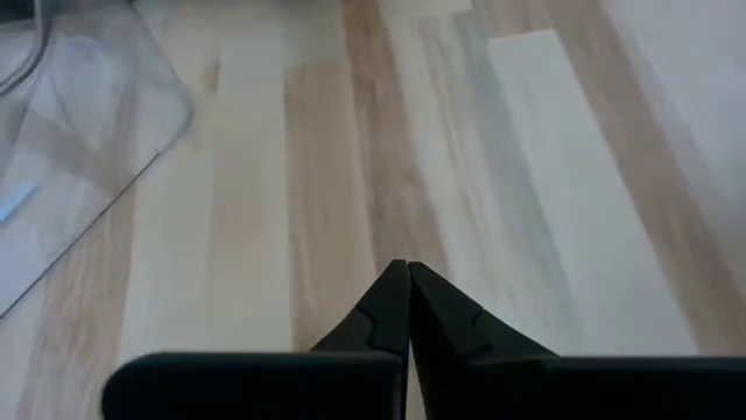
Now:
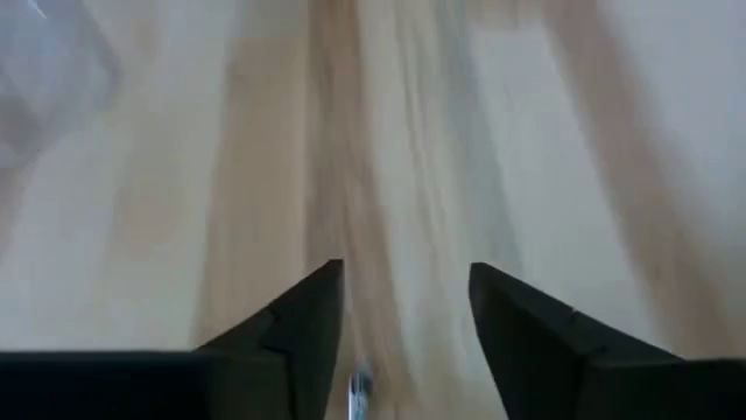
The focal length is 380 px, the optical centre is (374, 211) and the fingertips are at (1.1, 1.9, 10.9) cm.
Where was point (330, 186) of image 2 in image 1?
[385, 188]
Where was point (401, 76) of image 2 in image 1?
[433, 87]
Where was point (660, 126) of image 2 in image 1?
[669, 114]
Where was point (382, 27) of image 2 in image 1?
[411, 44]
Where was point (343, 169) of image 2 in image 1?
[394, 174]
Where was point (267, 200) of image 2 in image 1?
[334, 204]
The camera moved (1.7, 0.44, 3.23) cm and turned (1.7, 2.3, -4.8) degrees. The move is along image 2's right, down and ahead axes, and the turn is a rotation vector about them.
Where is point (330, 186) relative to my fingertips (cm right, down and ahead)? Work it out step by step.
Match in image 1: (385, 188)
Lens distortion: small
Corrected for the turn = (385, 188) rotated by (-1.7, -2.3, 4.8) degrees = (371, 200)
Parallax in x = 371 - 330 = 41 px
Pixels from centre = 371 - 374 = -3 px
Depth = (focal length · move right - pixels from centre · move ahead) / parallax = (380 · 1.7 - (-3) · 3.23) / 41 = (646 - (-9.69)) / 41 = 655.69 / 41 = 16.0 cm
Right of the camera = (x - centre x) · depth / focal length = (330 - 374) · 16.0 / 380 = -1.9 cm
Down from the camera = (y - centre y) · depth / focal length = (186 - 211) · 16.0 / 380 = -1.1 cm
Offset = (right, down, depth) - fingertips = (-1.9, -1.1, 16.0) - (1.1, 1.9, 10.9) = (-3.0, -3.0, 5.1) cm
Between the fingers? no
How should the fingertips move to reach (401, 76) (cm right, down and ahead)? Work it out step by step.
Match in image 1: (433, 87)
Lens distortion: small
Corrected for the turn = (433, 87) rotated by (-1.7, -2.3, 4.8) degrees = (427, 105)
Parallax in y = 105 - 76 = 29 px
Pixels from centre = 105 - 211 = -106 px
Depth = (focal length · move down - pixels from centre · move ahead) / parallax = (380 · 0.44 - (-106) · 3.23) / 29 = (167.2 - (-342.38)) / 29 = 509.58 / 29 = 17.6 cm
Right of the camera = (x - centre x) · depth / focal length = (401 - 374) · 17.6 / 380 = 1.3 cm
Down from the camera = (y - centre y) · depth / focal length = (76 - 211) · 17.6 / 380 = -6.3 cm
Offset = (right, down, depth) - fingertips = (1.3, -6.3, 17.6) - (1.1, 1.9, 10.9) = (0.2, -8.2, 6.7) cm
Between the fingers? no
